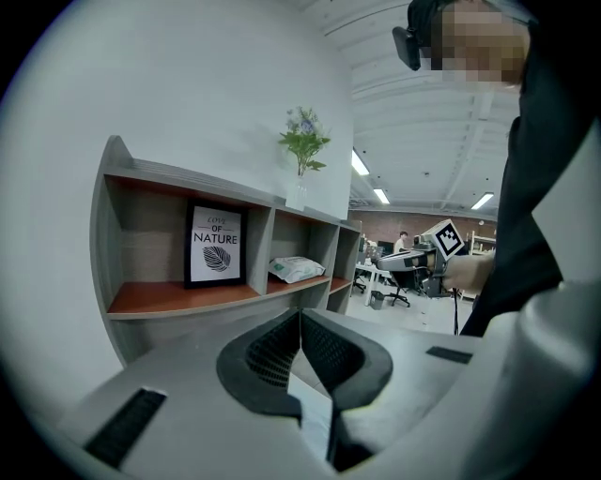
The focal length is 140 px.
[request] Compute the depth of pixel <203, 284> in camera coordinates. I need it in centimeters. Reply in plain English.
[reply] It's about 28.7 centimetres away.
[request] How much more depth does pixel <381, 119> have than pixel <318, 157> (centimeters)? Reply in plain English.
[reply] About 87.8 centimetres.
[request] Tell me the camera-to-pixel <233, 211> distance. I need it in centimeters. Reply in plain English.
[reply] Looks like 35.6 centimetres.
